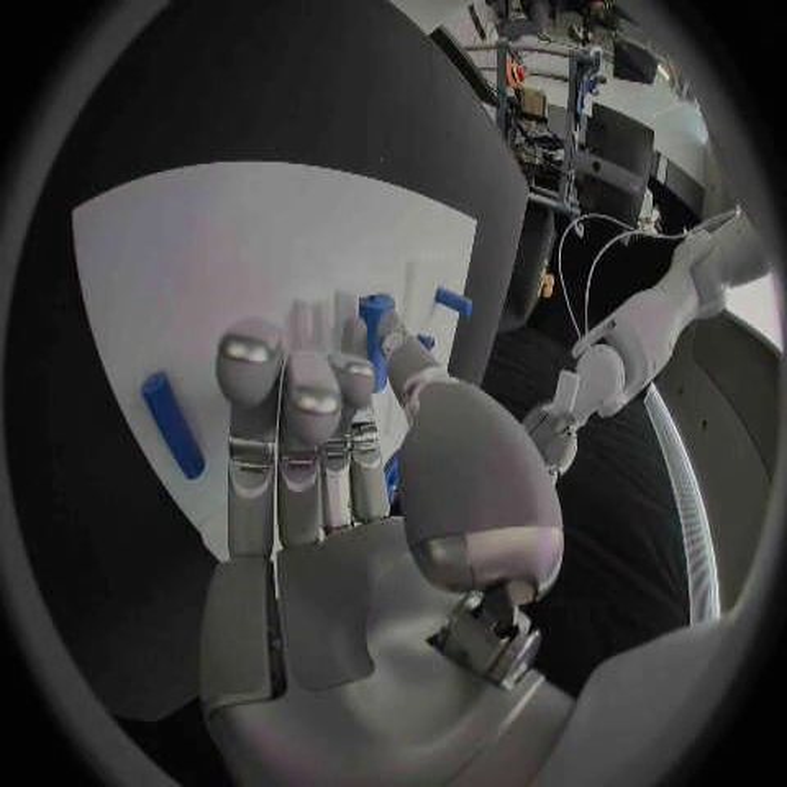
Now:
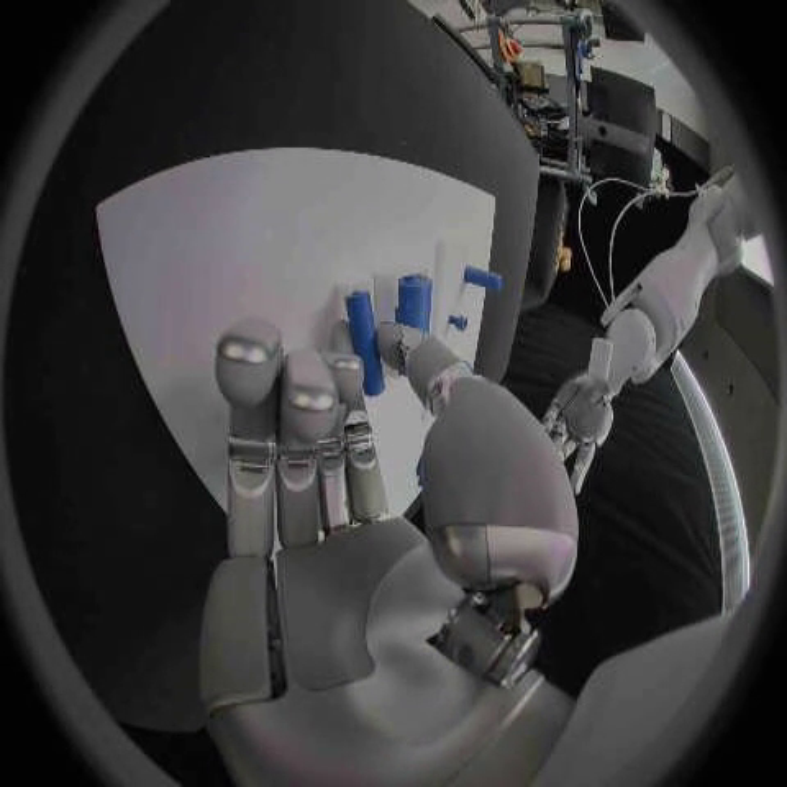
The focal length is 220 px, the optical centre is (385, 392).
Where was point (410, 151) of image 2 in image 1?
[390, 171]
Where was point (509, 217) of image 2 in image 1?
[491, 241]
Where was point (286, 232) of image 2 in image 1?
[253, 246]
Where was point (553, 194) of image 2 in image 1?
[541, 221]
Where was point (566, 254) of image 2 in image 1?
[549, 281]
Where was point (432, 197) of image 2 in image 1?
[408, 218]
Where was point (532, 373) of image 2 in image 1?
[505, 392]
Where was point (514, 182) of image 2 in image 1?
[499, 208]
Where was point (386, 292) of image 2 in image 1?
[347, 310]
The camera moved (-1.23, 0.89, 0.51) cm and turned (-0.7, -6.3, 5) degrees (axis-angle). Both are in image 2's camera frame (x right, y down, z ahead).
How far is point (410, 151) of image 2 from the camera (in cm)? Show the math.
In image 1: (390, 171)
Lens distortion: too large to triangulate
Depth by eye ≈ 12.5 cm
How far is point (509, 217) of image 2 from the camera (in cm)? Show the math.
In image 1: (491, 241)
Lens distortion: too large to triangulate
Depth by eye ≈ 30.6 cm
